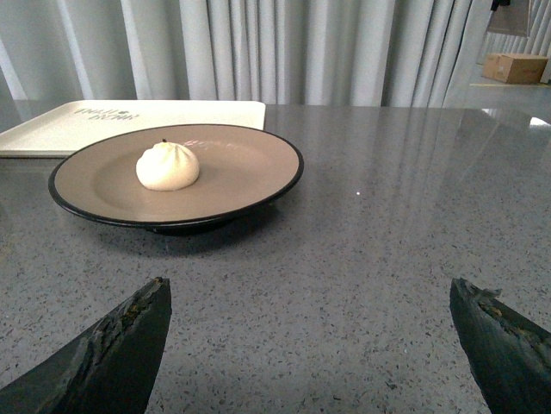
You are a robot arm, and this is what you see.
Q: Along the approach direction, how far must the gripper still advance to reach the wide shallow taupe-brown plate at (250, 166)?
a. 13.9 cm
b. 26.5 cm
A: b.
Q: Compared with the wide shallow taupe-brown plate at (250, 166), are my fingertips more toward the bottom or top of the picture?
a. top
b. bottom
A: b.
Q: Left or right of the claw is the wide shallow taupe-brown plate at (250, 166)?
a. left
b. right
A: a.
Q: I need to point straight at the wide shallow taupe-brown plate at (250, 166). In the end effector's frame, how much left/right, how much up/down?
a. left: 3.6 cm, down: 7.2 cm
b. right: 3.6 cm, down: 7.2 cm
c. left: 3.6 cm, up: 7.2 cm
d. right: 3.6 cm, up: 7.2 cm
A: a.
